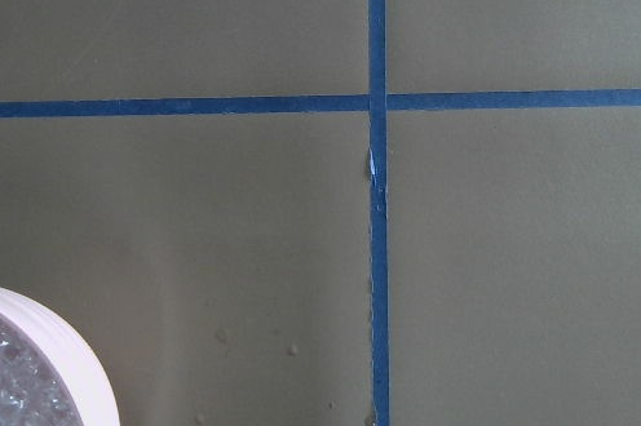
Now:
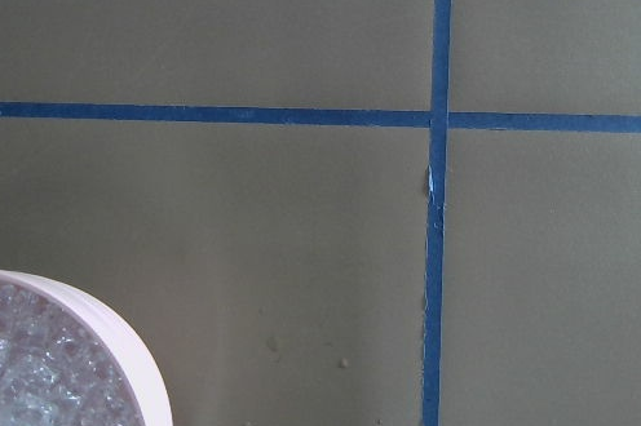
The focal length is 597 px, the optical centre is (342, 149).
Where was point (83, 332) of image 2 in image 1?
[22, 336]
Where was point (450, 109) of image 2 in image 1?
[388, 91]
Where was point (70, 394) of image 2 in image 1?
[12, 398]
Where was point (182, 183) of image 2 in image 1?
[122, 179]
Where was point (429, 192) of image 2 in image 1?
[371, 176]
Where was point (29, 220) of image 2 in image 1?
out of view
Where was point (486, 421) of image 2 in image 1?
[436, 399]
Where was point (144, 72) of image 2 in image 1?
[76, 67]
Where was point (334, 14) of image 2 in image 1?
[267, 0]
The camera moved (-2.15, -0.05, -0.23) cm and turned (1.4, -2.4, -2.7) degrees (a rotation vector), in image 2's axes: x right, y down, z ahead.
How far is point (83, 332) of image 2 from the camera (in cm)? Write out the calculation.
Same point in image 1: (22, 336)
Lens distortion: small
Corrected for the turn = (22, 336) rotated by (-1.4, 2.4, 2.7) degrees = (43, 333)
Disparity in x = 43 - 83 = -40 px
Pixels from centre = 43 - 342 = -299 px
Depth = (focal length × move right - pixels from centre × move ahead) / disparity = (597 × (-2.15) - (-299) × (-0.23)) / (-40) = (-1283.55 - 68.77) / (-40) = -1352.32 / (-40) = 33.8 cm
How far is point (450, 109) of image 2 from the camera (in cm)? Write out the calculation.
Same point in image 1: (388, 91)
Lens distortion: small
Corrected for the turn = (388, 91) rotated by (-1.4, 2.4, 2.7) degrees = (415, 108)
Disparity in x = 415 - 450 = -35 px
Pixels from centre = 415 - 342 = 73 px
Depth = (focal length × move right - pixels from centre × move ahead) / disparity = (597 × (-2.15) - 73 × (-0.23)) / (-35) = (-1283.55 - (-16.79)) / (-35) = -1266.76 / (-35) = 36.2 cm
